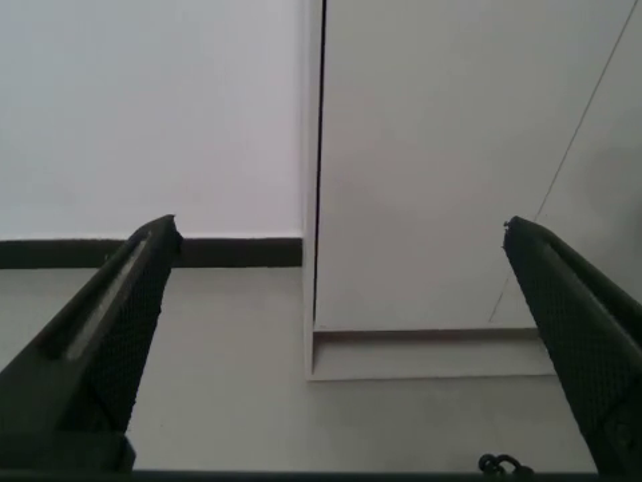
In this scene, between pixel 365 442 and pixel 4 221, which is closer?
pixel 365 442

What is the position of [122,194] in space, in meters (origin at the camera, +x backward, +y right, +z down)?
(-0.665, -0.306, -0.071)

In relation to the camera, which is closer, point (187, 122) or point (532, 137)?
point (532, 137)

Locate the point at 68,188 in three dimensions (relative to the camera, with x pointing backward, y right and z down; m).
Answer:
(-0.652, -0.383, -0.080)

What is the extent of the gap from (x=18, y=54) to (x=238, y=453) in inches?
22.30

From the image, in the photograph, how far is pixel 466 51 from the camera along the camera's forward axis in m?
0.334

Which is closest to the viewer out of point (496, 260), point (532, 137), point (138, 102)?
point (532, 137)

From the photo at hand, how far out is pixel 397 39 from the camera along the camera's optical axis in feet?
1.064

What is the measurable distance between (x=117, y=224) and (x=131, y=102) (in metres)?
0.209

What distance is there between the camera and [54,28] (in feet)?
1.716

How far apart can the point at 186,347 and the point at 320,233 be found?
328 millimetres

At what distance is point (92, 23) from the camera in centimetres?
52.2

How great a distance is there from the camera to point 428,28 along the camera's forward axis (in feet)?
1.055

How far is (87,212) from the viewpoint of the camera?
0.681 meters

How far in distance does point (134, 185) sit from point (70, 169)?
0.092 m

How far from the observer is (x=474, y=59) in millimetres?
338

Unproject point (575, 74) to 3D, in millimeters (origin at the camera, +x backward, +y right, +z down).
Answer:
(-352, 200, -131)

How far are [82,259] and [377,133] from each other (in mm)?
585

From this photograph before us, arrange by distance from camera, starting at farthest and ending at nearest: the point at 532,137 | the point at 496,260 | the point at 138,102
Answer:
the point at 138,102 > the point at 496,260 > the point at 532,137

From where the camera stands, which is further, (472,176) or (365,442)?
(365,442)

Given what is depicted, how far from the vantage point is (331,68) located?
0.334 meters

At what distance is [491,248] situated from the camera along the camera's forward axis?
46.2cm

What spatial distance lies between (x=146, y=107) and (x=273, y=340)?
1.229ft
